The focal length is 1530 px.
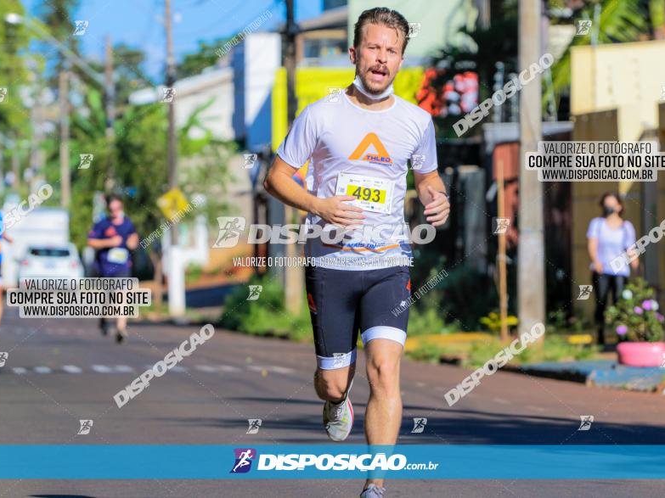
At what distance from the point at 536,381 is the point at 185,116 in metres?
57.0

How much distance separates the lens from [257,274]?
3231 cm

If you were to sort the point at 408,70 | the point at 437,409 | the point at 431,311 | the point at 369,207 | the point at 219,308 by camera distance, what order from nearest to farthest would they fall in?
the point at 369,207 → the point at 437,409 → the point at 431,311 → the point at 408,70 → the point at 219,308

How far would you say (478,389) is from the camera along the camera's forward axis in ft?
49.8

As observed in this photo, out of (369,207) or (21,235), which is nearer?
(369,207)

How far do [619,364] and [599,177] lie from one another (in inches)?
126

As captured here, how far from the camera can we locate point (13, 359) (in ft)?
64.8

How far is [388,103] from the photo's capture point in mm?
7148

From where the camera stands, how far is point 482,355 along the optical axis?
1898 cm

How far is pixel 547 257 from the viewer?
24.0 metres

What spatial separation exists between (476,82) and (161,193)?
58.3 feet

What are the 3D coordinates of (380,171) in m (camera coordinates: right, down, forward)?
(0.22, -0.36, 7.07)

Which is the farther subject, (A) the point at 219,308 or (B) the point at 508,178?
(A) the point at 219,308

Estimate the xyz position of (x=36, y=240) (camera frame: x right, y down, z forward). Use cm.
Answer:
(-960, -28, 4957)

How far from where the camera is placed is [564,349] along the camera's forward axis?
18716 mm

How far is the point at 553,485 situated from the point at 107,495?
241 centimetres

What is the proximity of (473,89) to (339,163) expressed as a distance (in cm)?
2207

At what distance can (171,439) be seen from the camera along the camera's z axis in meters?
10.6

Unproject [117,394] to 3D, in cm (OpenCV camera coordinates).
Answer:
(-203, 138, 1443)

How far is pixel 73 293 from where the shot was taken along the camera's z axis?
21.3 m

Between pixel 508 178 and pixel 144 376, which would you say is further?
pixel 508 178

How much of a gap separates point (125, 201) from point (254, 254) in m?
5.63

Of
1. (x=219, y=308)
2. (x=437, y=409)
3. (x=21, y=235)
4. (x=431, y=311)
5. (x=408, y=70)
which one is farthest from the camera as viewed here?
(x=21, y=235)
